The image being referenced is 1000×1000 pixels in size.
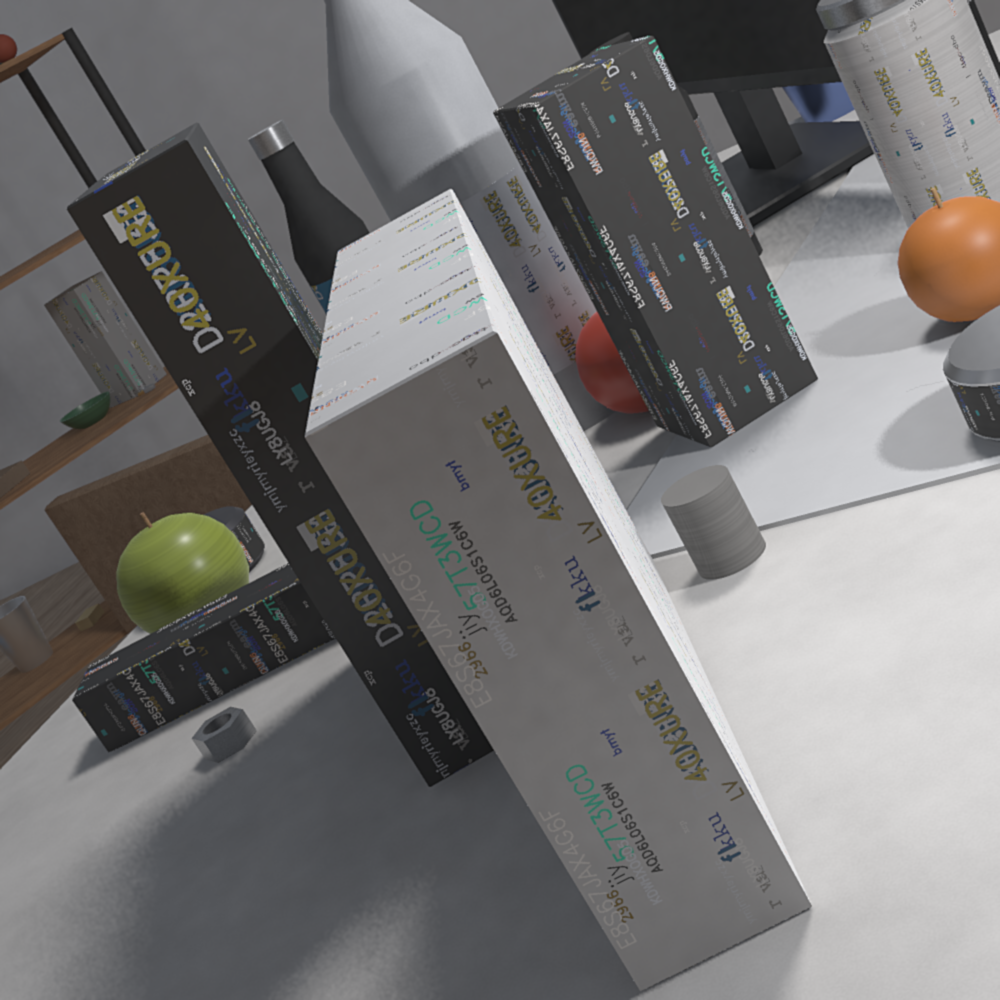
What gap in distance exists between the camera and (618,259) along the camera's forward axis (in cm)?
78.4

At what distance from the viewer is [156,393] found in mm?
2551

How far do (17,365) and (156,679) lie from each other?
351.5cm

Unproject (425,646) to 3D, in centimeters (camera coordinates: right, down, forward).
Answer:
(-3.0, 5.8, 63.1)

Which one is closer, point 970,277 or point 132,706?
point 970,277

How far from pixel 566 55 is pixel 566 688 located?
3512 millimetres

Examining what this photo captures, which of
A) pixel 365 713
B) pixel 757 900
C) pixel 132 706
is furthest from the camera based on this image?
pixel 132 706

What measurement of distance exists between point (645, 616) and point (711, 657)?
0.20m

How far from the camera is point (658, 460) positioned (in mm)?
849

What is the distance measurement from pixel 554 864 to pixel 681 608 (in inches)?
6.33

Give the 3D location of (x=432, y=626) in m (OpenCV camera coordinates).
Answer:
(-0.018, 0.034, 0.425)

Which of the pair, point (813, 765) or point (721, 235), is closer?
point (813, 765)

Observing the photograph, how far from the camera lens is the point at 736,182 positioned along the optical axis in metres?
1.28

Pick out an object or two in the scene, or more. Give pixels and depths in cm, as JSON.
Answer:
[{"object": "nut", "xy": [224, 734], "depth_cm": 78.1}, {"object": "box", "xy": [200, 658], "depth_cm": 85.8}]

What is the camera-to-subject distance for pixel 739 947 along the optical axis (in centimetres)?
46.1

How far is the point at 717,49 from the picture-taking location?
3.928 feet

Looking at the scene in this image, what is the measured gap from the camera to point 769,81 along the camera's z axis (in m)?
1.14

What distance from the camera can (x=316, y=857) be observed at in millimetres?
644
